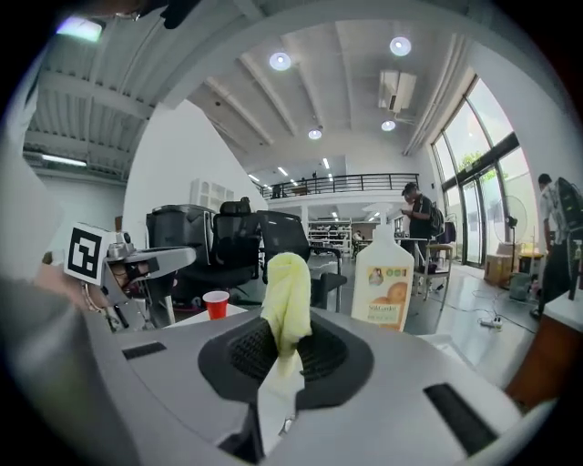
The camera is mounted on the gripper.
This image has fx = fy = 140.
distance from camera to the spot at (388, 304) (centimeters): 18.3
the spot at (249, 332) z distance from camera (centimeters): 6.5
distance from camera to the cloth @ (286, 300) (centimeters): 9.2
estimated depth of the spot at (390, 304) (centimeters): 18.2
lens-to-spot at (251, 296) distance (centimeters): 127.4
range to the spot at (216, 304) (centimeters): 32.3
